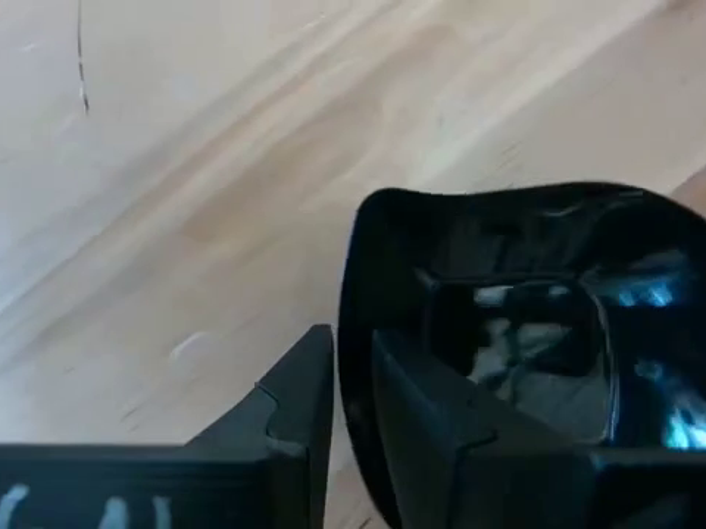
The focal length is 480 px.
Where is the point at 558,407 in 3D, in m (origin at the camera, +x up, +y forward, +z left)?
(-0.036, 0.124, -0.052)

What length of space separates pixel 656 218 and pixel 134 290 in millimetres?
128

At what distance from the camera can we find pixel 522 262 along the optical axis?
0.402 feet

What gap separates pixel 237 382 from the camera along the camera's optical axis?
0.369ft

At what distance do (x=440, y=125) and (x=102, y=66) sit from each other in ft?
0.256

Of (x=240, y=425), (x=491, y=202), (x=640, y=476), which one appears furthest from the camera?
(x=491, y=202)

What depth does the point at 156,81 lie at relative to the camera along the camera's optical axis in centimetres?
10.1

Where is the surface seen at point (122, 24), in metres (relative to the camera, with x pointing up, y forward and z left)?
(0.052, 0.098, 0.050)

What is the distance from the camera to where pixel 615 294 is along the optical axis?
126 millimetres

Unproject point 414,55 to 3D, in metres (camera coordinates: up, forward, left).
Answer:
(0.050, 0.114, -0.014)

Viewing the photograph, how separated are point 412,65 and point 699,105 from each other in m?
0.081

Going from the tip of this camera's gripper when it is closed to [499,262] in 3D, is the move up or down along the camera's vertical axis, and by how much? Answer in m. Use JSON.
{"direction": "up", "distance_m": 0.020}

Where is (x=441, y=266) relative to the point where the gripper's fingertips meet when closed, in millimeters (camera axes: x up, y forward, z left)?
(19, 9, -20)

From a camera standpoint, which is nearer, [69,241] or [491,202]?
[69,241]

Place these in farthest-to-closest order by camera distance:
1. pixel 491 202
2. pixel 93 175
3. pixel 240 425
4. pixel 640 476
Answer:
pixel 491 202 → pixel 93 175 → pixel 240 425 → pixel 640 476

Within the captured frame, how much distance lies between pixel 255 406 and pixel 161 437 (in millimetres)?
58

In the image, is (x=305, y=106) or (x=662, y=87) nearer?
(x=305, y=106)

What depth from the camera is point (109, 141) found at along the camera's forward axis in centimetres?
10.0

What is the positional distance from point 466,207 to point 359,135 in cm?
3.2

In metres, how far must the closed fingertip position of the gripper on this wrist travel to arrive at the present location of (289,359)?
0.029

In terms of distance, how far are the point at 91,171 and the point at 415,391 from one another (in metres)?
0.082

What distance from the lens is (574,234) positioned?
4.84 inches

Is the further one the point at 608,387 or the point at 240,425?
the point at 608,387

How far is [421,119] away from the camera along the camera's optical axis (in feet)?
0.382

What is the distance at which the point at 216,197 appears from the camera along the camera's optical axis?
4.21 inches

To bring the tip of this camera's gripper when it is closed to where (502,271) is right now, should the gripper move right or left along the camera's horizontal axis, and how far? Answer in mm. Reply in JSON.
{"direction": "right", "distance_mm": 35}

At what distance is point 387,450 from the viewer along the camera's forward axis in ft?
0.300
